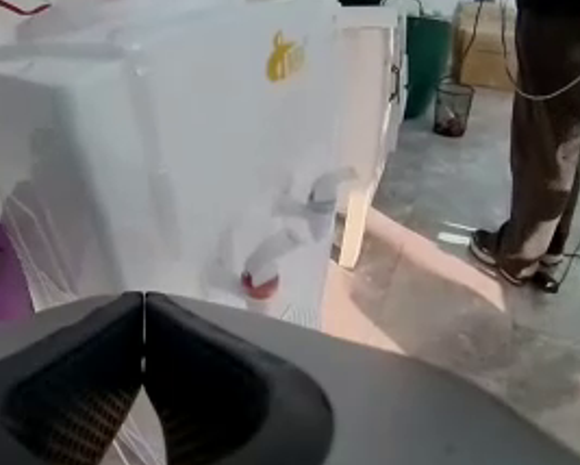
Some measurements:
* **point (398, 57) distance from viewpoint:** 45 inches
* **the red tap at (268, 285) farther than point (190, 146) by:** 4 inches
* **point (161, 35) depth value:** 4 inches
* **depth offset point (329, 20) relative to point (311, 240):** -4 inches
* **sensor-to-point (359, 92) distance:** 32 inches
